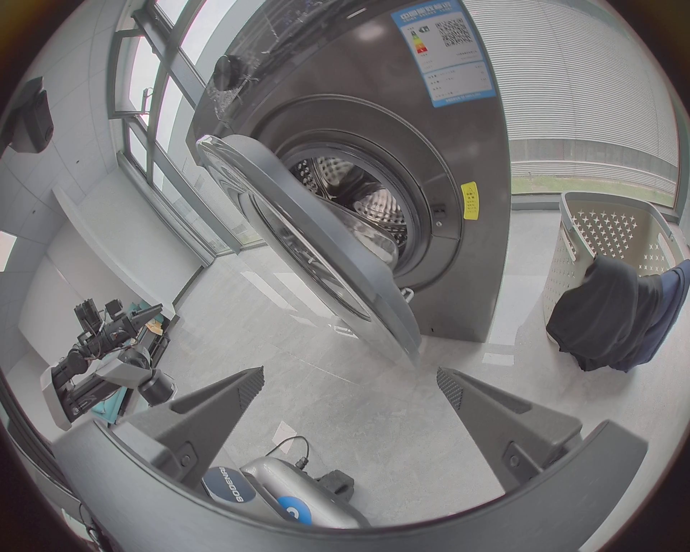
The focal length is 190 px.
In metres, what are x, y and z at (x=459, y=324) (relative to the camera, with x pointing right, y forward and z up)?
(0.302, 0.440, -0.130)

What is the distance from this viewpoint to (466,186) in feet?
0.625

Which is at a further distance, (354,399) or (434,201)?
(354,399)

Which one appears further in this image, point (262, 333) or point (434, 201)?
point (262, 333)

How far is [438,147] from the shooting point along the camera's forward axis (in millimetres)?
171

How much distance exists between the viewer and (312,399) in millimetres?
610

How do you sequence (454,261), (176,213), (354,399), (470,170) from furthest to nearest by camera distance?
(176,213)
(354,399)
(454,261)
(470,170)

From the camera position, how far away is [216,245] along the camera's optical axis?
9.711ft

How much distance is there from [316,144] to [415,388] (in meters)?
0.638

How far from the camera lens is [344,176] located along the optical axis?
1.900 feet

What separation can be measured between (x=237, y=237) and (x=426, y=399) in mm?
2747

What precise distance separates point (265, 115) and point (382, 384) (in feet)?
2.354

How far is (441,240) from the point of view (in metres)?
0.278

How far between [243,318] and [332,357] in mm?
859

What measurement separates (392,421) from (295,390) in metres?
0.401

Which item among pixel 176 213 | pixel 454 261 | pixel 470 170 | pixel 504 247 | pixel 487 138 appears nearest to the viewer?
pixel 487 138

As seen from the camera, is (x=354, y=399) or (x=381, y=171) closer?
(x=381, y=171)

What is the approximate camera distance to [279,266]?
148.1cm

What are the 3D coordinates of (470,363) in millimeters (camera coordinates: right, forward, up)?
(368, 456, -257)

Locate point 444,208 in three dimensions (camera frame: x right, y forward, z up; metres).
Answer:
(0.138, 0.232, 0.093)

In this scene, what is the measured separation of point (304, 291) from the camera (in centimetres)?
108.7

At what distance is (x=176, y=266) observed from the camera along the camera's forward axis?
8.925 feet

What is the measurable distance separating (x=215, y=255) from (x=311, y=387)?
11.527ft
